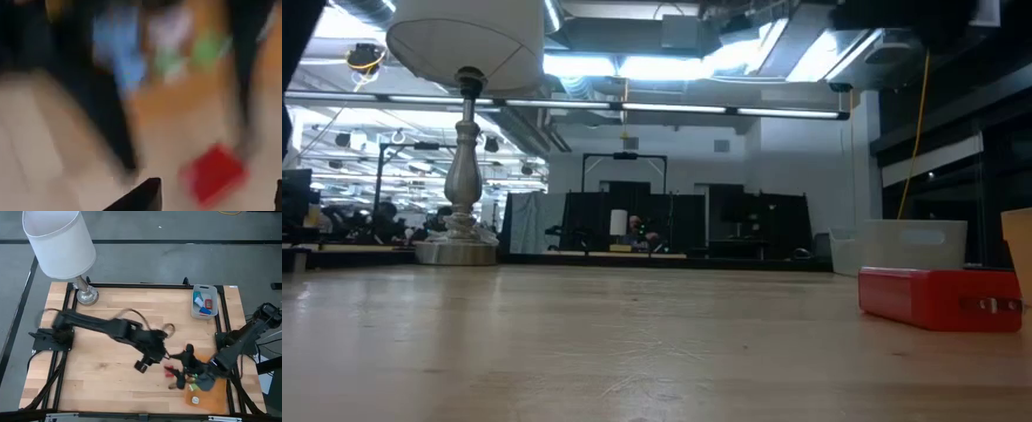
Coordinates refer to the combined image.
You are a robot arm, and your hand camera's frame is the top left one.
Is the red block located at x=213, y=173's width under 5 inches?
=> Yes.
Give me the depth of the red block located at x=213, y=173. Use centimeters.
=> 33.0 centimeters.
